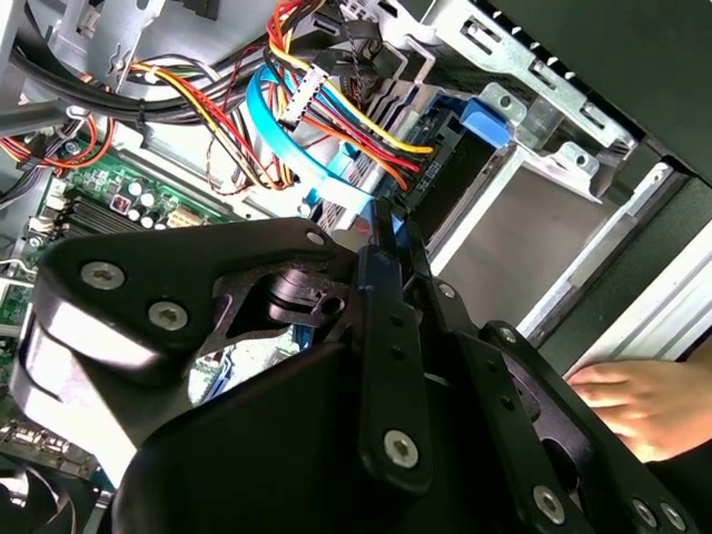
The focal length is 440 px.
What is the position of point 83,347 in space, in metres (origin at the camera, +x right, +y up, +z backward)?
(-0.043, -0.013, -0.068)

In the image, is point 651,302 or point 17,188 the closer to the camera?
point 17,188

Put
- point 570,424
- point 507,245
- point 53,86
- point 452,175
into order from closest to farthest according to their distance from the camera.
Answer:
point 570,424
point 452,175
point 53,86
point 507,245

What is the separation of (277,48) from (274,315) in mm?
83

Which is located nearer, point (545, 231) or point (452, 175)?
point (452, 175)

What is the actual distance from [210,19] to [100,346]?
25.4cm

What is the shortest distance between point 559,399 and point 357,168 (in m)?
0.130

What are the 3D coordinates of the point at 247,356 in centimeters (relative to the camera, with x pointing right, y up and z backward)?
(-8.3, -7.1, -34.1)

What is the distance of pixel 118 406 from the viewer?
0.067m

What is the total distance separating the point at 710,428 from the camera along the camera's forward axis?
376mm

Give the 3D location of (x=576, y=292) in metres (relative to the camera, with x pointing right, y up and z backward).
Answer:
(0.082, -0.010, -0.162)

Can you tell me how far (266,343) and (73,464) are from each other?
0.164 m

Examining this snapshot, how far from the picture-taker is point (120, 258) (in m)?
0.078

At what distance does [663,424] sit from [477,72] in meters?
0.366

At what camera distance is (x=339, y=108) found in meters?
0.137

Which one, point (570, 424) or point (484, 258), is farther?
point (484, 258)

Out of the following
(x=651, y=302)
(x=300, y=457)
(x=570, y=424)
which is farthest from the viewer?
(x=651, y=302)

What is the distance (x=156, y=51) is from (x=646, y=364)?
45.3 centimetres

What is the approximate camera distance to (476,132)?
0.144 meters

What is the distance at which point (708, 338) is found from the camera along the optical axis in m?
0.410

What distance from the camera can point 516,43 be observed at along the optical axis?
5.00 inches

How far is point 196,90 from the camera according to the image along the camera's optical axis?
0.213 m

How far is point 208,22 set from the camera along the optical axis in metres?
0.261
